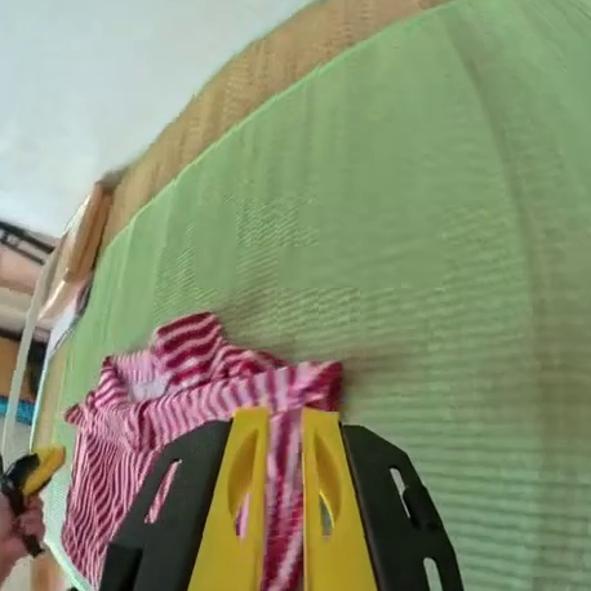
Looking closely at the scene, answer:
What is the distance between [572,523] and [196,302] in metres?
0.426

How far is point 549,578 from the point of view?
11.5cm

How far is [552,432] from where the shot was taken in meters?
0.151

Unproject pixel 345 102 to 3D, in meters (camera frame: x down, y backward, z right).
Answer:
(-0.219, -0.394, 0.054)

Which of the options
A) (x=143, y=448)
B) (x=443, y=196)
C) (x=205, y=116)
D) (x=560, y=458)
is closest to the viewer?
(x=560, y=458)

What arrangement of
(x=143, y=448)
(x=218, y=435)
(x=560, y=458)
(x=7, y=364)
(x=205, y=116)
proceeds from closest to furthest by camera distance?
(x=218, y=435) < (x=560, y=458) < (x=143, y=448) < (x=205, y=116) < (x=7, y=364)

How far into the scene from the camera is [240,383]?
308 millimetres

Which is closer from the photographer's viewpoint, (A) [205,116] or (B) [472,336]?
(B) [472,336]

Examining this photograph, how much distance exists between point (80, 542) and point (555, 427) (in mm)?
707

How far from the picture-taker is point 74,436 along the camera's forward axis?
66.2 cm

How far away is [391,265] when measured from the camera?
0.269m

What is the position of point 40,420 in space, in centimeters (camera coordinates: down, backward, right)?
(34.4, -96.7, -84.2)

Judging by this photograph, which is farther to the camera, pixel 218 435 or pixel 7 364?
pixel 7 364

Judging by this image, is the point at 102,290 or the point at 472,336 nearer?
the point at 472,336

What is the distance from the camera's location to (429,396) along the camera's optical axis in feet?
0.683

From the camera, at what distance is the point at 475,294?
215 mm

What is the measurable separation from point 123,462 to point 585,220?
22.11 inches

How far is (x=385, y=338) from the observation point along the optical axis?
0.810 feet

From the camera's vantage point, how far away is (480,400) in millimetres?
186

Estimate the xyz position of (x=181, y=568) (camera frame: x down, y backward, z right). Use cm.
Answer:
(5.1, -5.4, -2.3)

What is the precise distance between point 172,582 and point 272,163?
44.7 cm

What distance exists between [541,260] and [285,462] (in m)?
0.221

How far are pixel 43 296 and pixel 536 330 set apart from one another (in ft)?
4.522
